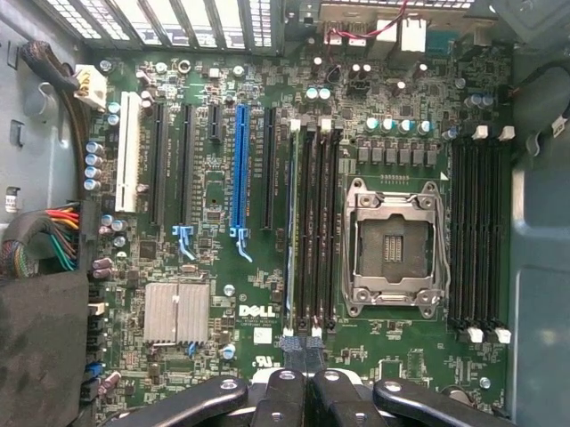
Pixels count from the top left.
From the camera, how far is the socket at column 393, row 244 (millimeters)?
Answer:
264 mm
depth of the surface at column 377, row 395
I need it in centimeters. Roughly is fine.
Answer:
9 cm
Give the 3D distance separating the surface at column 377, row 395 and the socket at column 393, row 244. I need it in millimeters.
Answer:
189 mm
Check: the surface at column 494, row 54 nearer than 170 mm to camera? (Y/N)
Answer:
N
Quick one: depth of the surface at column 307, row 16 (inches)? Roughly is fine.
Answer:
10 in
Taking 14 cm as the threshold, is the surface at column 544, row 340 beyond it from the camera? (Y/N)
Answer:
Y
